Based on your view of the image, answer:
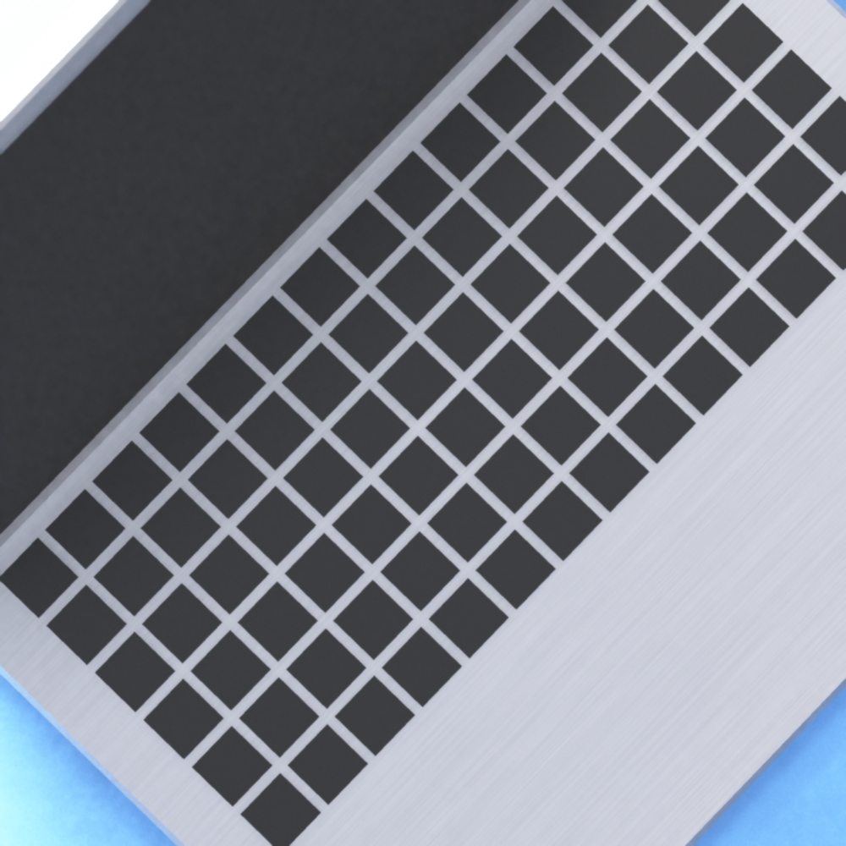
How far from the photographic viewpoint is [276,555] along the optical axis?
66.1 cm

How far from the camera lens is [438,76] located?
653 mm

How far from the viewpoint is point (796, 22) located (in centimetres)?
66.6

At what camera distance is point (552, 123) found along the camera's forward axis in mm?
664

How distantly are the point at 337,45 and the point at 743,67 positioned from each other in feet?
0.45

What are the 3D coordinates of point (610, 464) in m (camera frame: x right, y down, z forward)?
(0.053, 0.012, 0.662)

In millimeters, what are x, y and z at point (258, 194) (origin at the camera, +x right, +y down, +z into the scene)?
(-43, -60, 616)

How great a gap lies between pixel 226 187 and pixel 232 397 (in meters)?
0.08

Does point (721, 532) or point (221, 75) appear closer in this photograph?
point (221, 75)

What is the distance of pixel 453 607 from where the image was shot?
660 millimetres

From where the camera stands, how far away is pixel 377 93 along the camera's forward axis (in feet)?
2.06

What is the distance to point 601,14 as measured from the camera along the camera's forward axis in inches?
26.18

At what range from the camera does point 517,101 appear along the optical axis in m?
0.66

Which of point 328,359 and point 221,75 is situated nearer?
point 221,75

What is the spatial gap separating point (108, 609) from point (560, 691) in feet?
0.42

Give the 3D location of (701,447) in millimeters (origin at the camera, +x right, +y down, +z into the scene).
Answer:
(79, 7, 663)

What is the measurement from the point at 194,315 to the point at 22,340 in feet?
0.27

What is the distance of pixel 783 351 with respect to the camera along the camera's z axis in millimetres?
663

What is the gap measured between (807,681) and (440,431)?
0.12 m

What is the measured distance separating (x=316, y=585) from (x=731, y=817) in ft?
0.45
